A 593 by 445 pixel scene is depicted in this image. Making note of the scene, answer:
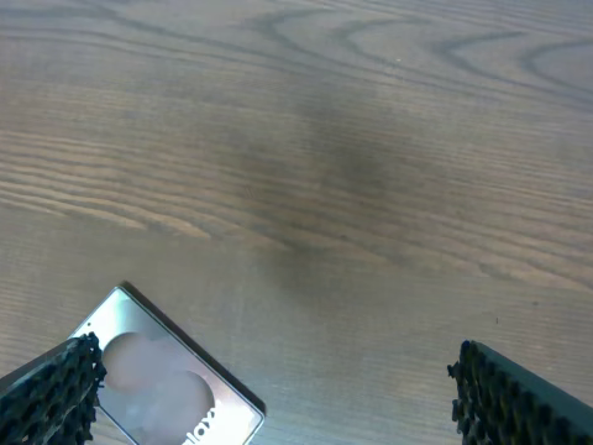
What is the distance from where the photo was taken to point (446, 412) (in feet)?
1.039

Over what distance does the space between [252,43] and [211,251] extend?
23.7 cm

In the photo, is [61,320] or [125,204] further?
[125,204]

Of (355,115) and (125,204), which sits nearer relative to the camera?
(125,204)

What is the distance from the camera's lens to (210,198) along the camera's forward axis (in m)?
0.373

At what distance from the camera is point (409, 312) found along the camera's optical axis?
0.342 m

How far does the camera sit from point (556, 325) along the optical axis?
13.48 inches

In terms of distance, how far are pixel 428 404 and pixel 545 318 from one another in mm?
128

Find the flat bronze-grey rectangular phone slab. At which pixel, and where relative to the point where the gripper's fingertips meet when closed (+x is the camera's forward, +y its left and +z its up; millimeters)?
(167, 383), offset (215, 98, -92)

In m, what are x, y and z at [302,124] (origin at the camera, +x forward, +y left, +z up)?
(0.403, -0.006, 0.098)

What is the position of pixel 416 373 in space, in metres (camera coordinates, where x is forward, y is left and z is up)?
(0.326, -0.097, -0.122)

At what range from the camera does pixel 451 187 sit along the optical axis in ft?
1.259

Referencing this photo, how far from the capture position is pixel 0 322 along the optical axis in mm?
329

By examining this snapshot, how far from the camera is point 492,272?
357 millimetres

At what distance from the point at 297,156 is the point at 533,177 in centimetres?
22.9

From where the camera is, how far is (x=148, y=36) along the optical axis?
436mm

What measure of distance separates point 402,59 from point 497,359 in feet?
1.358

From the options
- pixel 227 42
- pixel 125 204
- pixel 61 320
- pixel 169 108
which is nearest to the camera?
pixel 61 320
